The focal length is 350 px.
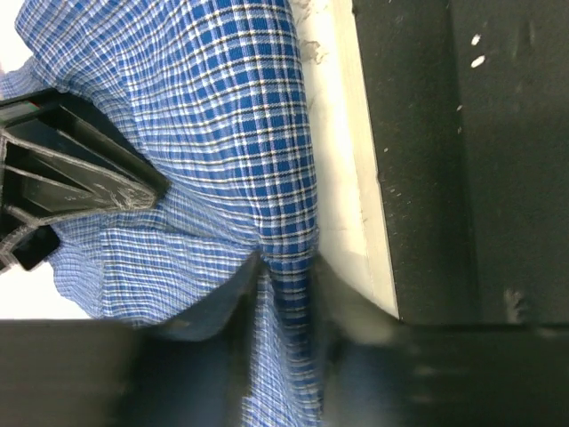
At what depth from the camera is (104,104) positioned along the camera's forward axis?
21.2 centimetres

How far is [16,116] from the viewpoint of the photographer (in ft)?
0.623

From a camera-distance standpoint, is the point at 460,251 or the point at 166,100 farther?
the point at 166,100

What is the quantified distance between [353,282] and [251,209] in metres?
0.057

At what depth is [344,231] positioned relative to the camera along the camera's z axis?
15.0 cm

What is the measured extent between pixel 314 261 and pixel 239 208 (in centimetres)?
3.7

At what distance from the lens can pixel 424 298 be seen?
0.439 feet

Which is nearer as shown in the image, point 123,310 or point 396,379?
point 396,379

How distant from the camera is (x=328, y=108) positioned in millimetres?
140

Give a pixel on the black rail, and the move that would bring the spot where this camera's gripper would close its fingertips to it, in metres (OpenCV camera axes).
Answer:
[462,178], offset (0.058, -0.030, -0.037)

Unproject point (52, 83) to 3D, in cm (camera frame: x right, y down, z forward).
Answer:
(-14.8, -8.3, 21.6)

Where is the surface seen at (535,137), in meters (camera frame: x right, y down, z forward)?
(0.068, -0.021, 0.095)

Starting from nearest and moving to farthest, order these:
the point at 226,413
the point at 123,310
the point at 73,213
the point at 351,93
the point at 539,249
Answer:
the point at 226,413, the point at 539,249, the point at 351,93, the point at 73,213, the point at 123,310

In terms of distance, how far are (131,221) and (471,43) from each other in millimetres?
209

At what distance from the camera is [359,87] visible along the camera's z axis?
0.130 metres

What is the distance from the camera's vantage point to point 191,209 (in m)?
0.188

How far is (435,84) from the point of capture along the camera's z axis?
0.111 m

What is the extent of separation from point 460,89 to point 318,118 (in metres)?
0.056
